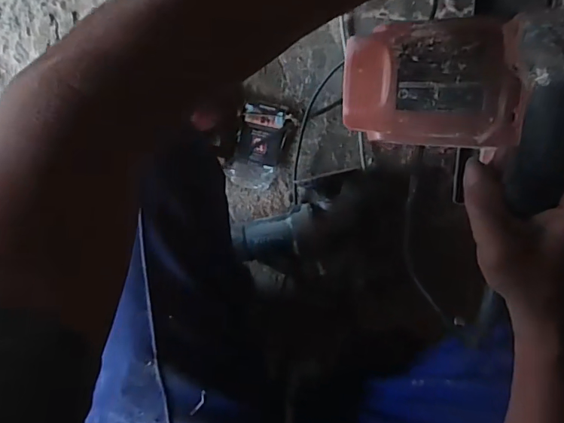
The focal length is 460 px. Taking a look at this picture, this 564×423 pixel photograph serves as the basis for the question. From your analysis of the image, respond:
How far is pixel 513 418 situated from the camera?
342 millimetres

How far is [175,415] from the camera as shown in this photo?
424 mm

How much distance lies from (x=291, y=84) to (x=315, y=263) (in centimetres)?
27.6

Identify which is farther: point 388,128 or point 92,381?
point 388,128

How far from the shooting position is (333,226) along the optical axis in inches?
27.72

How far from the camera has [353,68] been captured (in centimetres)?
34.6

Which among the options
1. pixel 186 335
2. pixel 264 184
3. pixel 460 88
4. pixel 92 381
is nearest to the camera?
pixel 92 381

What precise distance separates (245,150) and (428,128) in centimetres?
40.1

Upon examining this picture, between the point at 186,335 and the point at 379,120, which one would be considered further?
the point at 186,335

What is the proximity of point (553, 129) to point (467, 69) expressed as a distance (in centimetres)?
9.0

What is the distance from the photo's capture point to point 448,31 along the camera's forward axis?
0.33 m

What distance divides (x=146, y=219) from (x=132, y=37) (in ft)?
0.72

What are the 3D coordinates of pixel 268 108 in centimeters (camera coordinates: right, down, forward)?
(-2.1, -15.7, 70.0)

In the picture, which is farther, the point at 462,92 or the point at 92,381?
the point at 462,92

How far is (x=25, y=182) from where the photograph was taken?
0.605 feet

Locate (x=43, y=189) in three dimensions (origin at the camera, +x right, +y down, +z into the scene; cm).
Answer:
(-9.7, -0.9, 18.7)

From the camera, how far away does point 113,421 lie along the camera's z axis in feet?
1.45

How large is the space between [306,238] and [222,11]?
0.43 m

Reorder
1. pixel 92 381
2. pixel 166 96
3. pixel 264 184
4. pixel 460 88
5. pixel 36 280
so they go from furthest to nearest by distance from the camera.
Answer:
pixel 264 184
pixel 460 88
pixel 166 96
pixel 92 381
pixel 36 280

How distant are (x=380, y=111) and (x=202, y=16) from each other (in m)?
0.16

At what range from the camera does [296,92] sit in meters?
0.71

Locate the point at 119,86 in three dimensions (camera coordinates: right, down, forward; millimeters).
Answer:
(-74, -57, 209)

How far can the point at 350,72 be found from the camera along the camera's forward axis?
347 mm
